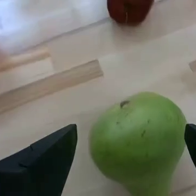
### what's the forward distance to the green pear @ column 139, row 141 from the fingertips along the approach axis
0.6 cm.

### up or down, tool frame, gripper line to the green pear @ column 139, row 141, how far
Down by 1.2 cm.

